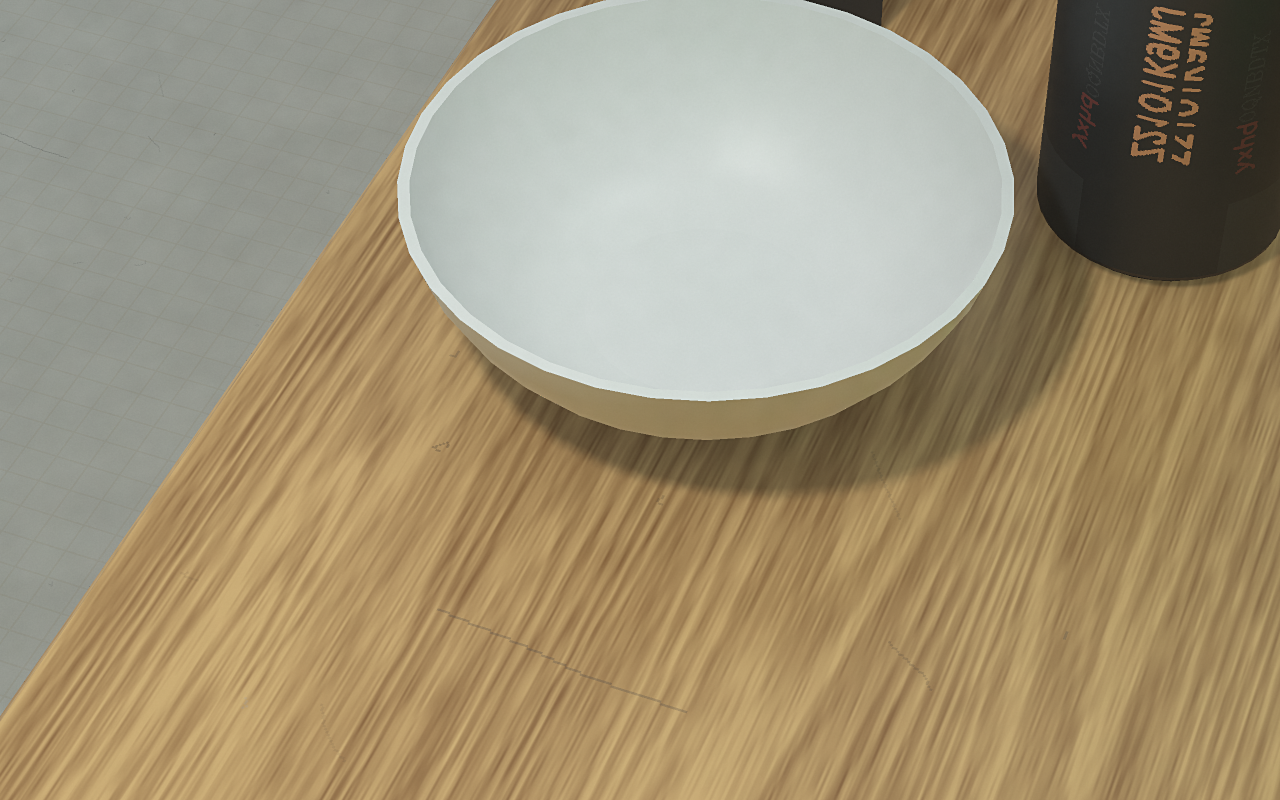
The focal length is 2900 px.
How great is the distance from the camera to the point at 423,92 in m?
1.778

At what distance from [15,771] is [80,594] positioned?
861 mm

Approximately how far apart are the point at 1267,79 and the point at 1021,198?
92 mm

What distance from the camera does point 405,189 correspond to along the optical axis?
71.5cm

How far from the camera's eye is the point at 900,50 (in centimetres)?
75.2

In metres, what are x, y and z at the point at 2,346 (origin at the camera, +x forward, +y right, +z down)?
(1.627, -0.358, -0.030)

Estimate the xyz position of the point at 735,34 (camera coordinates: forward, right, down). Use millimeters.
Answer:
(771, 25, -97)

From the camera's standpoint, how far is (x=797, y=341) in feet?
2.426

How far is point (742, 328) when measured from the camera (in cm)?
74.3

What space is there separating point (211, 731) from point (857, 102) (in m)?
0.243

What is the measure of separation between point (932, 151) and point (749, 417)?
11.4cm

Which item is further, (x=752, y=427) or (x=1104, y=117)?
(x=1104, y=117)

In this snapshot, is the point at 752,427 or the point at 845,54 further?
the point at 845,54

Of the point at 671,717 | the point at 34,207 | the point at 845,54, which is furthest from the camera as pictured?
the point at 34,207

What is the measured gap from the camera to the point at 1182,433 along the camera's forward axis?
2.366 ft

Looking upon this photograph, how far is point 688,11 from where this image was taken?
2.523ft

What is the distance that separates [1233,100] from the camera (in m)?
0.711

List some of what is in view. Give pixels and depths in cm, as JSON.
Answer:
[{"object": "bowl", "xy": [705, 210], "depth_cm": 77.3}]
